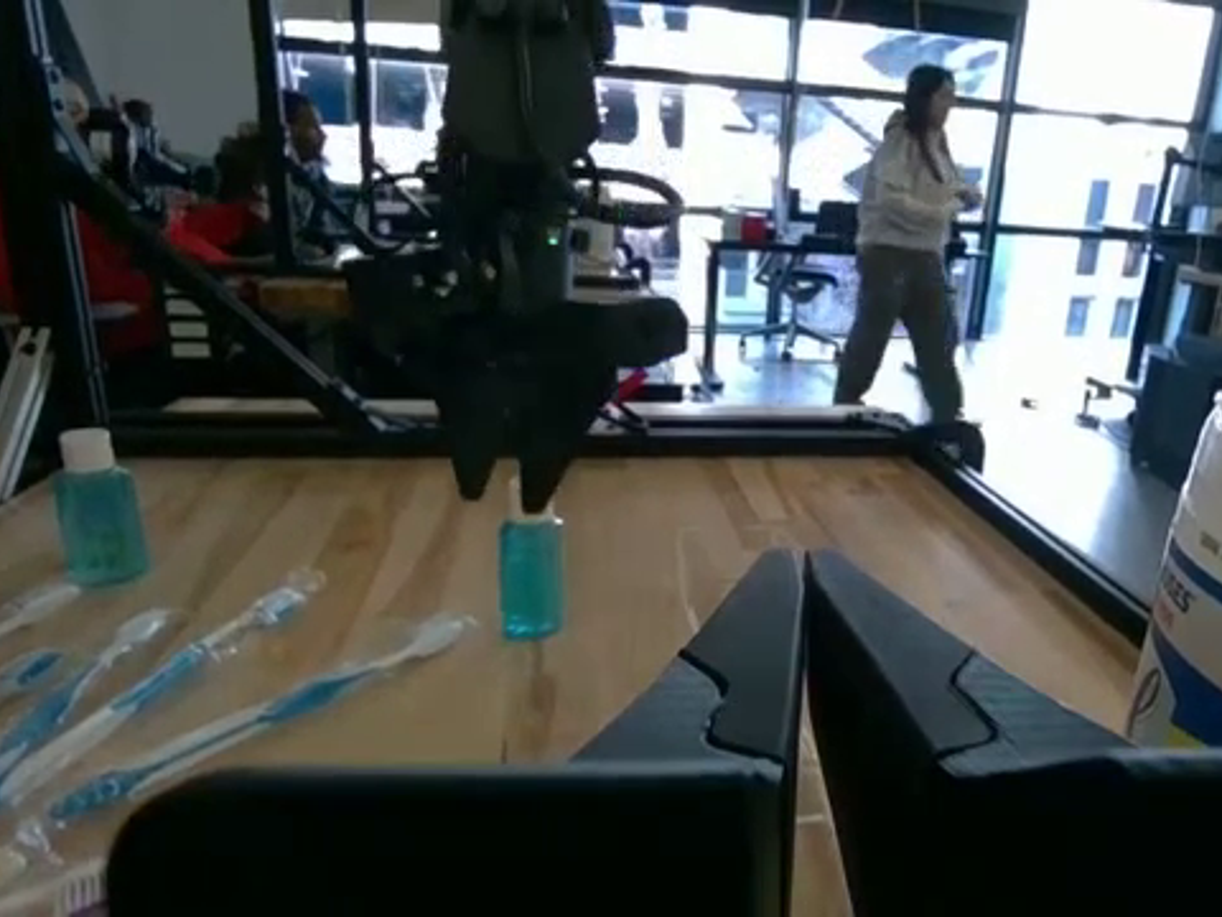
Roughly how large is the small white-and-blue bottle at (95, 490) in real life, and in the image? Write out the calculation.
Physical span: about 9.1 cm
Edges: (85, 427), (110, 581)
Span in the image = sqrt((110 - 85)^2 + (581 - 427)^2) = 156 px
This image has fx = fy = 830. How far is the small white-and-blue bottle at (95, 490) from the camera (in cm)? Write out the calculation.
Distance = focal length * physical span / span in the image = 830 * 9.1 / 156 = 48.4 cm
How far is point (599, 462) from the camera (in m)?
0.740
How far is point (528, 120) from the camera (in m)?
0.328
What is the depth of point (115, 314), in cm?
167.4
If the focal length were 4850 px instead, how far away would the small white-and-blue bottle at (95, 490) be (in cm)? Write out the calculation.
Distance = focal length * physical span / span in the image = 4850 * 9.1 / 156 = 282.9 cm
